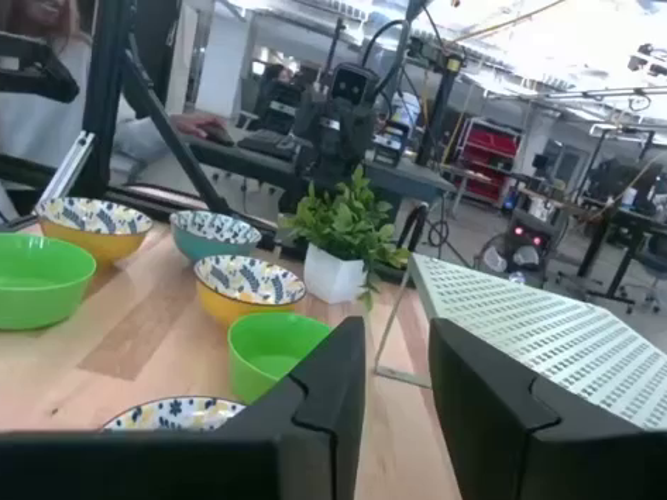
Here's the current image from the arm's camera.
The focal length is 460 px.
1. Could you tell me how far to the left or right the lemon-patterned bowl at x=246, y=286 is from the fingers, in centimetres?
My estimate is 13.5 centimetres left.
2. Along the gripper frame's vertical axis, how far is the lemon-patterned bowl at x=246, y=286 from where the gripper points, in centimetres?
Go 16.2 centimetres down.
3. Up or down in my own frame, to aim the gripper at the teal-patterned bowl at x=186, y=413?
The gripper should go down.
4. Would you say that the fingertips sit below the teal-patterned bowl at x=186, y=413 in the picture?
No.
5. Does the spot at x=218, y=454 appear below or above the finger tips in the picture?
The spot at x=218, y=454 appears below the finger tips in the picture.
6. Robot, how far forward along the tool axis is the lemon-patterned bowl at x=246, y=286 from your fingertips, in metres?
It's 0.391 metres.
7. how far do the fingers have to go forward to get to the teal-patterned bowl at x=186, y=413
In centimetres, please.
13.5 centimetres from the fingertips.
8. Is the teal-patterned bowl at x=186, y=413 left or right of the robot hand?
I'm going with left.
